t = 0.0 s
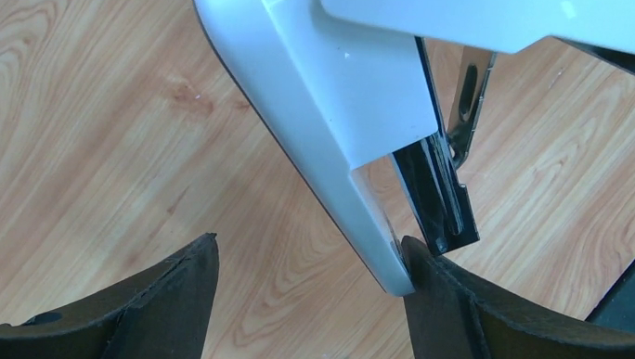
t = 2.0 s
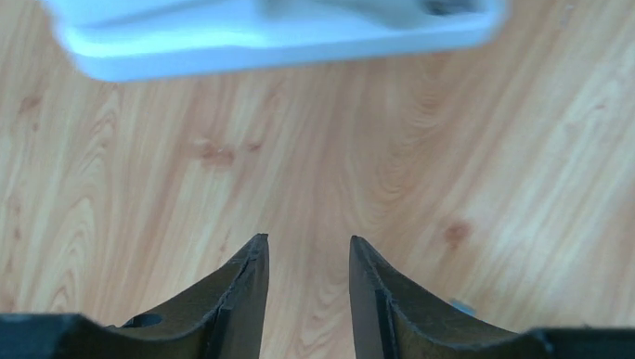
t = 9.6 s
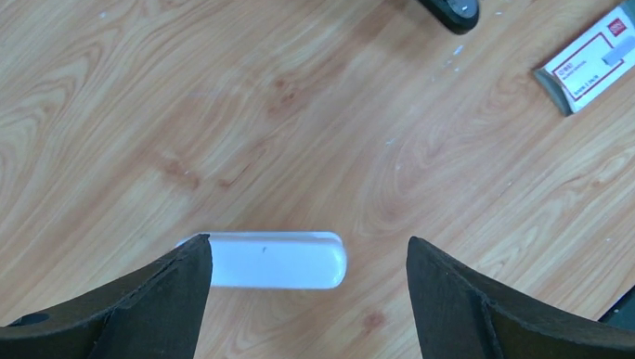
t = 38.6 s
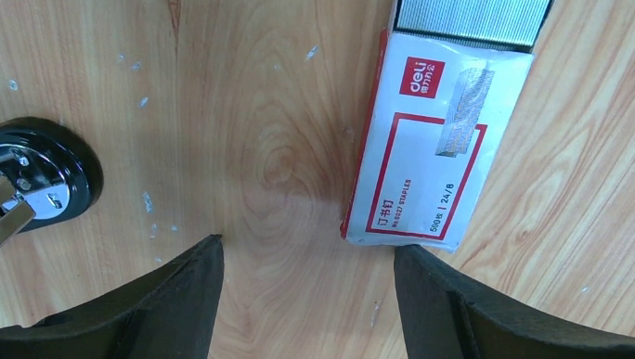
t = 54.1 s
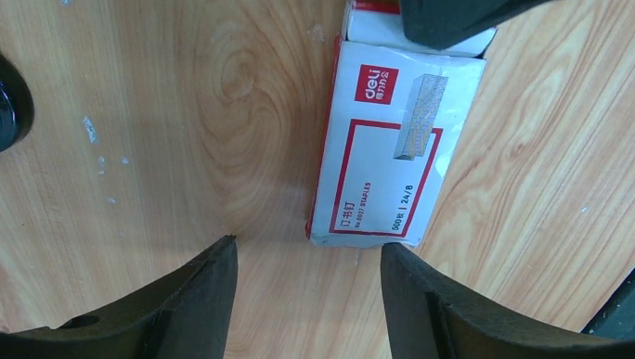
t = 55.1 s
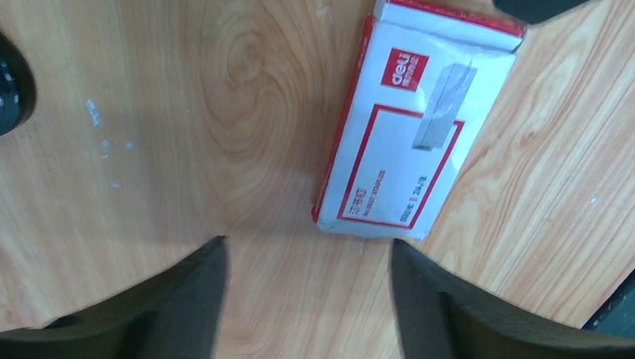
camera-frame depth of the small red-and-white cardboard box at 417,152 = 4.7 in
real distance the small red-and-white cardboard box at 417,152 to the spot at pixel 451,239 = 2.1 in
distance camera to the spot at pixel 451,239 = 6.1 in
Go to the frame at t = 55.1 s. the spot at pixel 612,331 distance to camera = 7.5 in
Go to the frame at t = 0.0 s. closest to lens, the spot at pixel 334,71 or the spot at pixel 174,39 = the spot at pixel 334,71
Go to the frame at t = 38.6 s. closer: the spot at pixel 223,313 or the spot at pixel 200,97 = the spot at pixel 200,97
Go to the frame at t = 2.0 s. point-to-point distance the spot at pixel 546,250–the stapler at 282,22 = 8.2 in
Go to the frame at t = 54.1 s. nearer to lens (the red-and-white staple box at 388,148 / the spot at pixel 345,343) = the red-and-white staple box at 388,148
